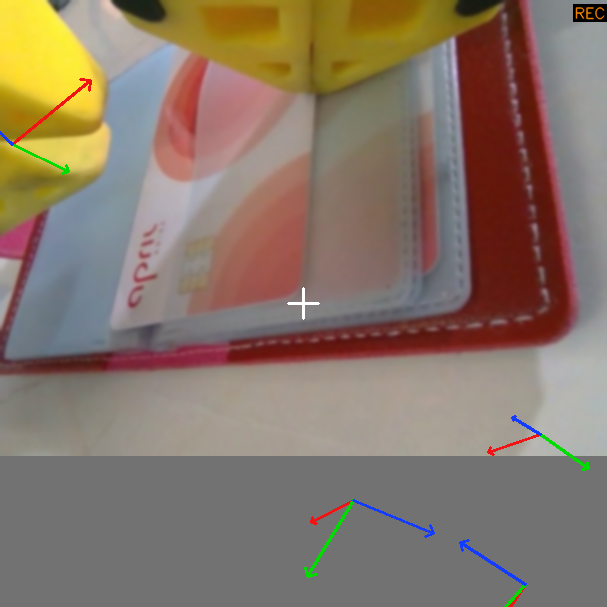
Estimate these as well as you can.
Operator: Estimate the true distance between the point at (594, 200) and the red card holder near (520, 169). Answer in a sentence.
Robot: My estimate is 0.4 inches.
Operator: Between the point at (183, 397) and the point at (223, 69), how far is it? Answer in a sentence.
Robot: The distance is about 3.1 inches.
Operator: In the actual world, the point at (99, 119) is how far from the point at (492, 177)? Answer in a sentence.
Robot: That's roughly 3.0 inches.
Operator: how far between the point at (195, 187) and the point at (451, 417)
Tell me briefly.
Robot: Looks like 2.9 inches.
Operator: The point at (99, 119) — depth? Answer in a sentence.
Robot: I'd estimate 3.8 inches.
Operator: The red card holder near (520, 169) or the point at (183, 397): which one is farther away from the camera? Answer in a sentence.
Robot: It's the point at (183, 397).
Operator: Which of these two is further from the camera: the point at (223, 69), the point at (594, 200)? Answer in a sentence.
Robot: The farther one is the point at (223, 69).
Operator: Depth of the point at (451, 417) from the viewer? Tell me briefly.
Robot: 2.4 inches, roughly.
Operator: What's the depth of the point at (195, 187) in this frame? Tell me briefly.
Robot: Depth: 4.3 inches.
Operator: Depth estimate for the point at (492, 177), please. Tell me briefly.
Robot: About 2.6 inches from the camera.
